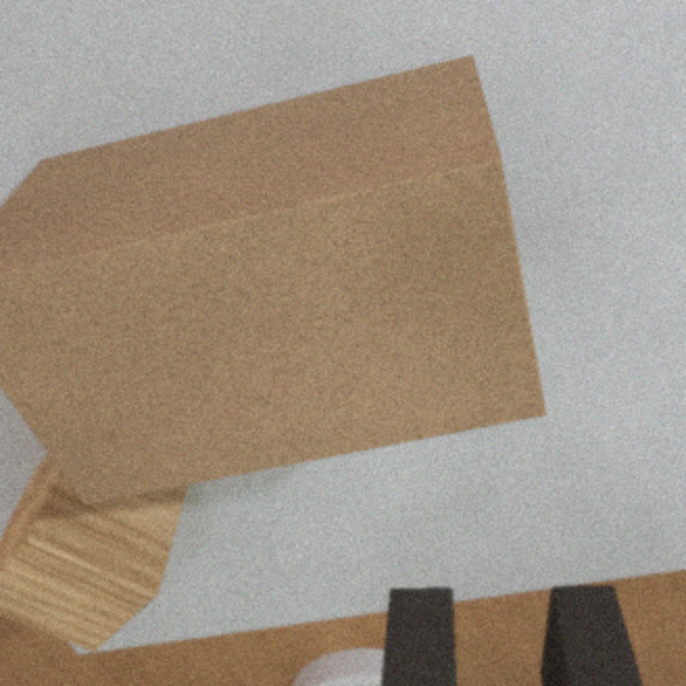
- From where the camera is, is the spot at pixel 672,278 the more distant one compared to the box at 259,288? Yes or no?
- Yes
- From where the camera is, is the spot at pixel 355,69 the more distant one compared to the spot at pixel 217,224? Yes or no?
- Yes
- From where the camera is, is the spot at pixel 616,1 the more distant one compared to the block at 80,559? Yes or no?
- No
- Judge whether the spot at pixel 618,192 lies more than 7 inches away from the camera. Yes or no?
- Yes
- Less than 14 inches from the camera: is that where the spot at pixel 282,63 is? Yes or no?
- Yes
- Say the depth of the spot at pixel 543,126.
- Estimated at 11.0 inches.
